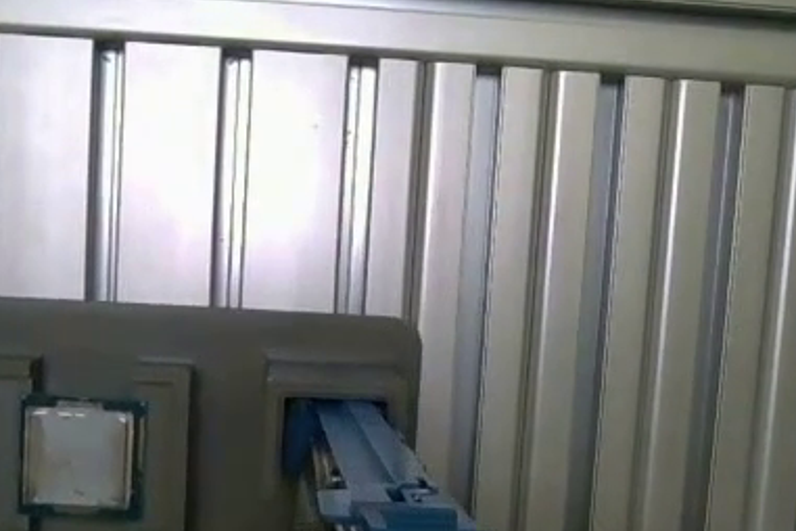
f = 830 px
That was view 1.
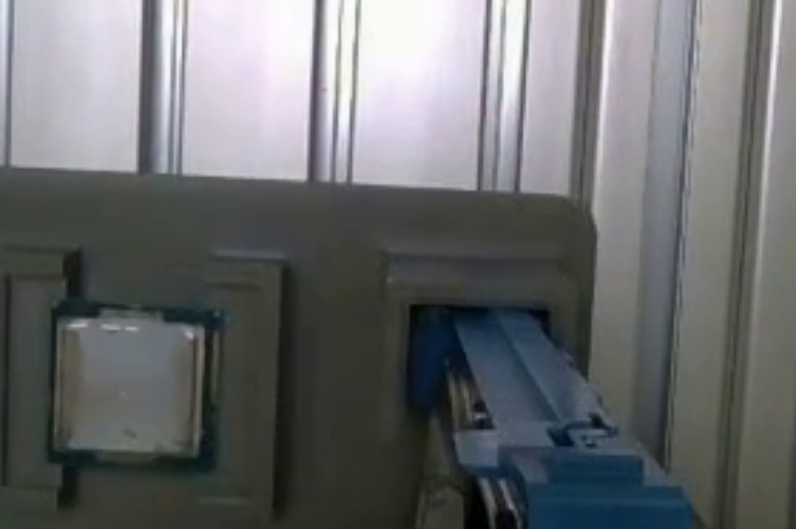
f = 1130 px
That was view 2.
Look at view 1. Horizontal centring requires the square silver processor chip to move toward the right.
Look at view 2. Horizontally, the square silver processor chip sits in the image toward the left.
